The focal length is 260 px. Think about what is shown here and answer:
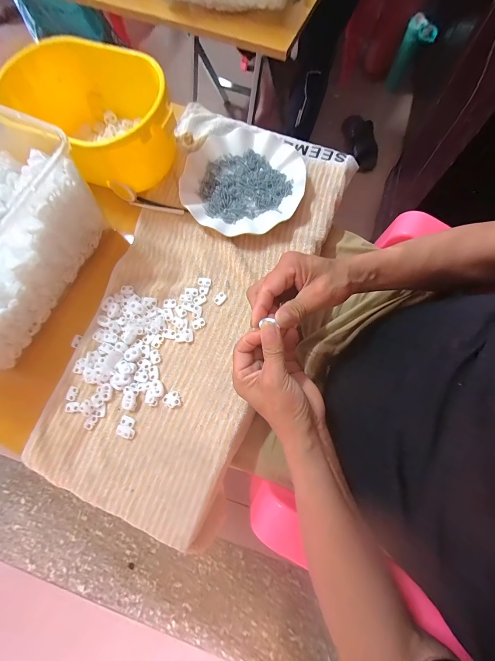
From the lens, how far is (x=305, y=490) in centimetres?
25.8

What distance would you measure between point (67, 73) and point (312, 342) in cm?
56.7

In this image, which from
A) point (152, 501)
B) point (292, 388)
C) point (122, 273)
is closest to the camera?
point (292, 388)

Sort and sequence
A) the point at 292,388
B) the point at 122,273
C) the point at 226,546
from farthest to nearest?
1. the point at 226,546
2. the point at 122,273
3. the point at 292,388

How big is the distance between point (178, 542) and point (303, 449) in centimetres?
19.2

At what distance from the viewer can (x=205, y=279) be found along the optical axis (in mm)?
376

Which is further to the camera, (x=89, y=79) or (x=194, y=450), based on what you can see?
(x=89, y=79)

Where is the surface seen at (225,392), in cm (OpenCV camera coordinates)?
(-2.9, 8.1, 34.0)

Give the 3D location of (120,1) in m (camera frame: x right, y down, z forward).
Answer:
(-0.270, -0.701, 0.558)

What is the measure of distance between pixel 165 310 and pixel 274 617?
0.848 metres

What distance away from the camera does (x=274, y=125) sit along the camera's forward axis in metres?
0.994

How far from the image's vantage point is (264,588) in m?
0.702

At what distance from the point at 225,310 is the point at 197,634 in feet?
2.875

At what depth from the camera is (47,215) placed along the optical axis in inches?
11.66

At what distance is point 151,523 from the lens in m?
0.309

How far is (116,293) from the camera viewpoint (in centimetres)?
38.0

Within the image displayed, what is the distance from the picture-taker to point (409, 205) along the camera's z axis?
896 millimetres

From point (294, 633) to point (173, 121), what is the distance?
1.120 meters

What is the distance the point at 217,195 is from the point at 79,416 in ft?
1.200

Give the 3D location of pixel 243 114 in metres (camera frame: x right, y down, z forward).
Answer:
(-0.019, -0.965, 1.170)

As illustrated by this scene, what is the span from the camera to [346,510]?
0.829 ft

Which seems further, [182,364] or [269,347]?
[182,364]

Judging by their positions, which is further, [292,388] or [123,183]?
[123,183]
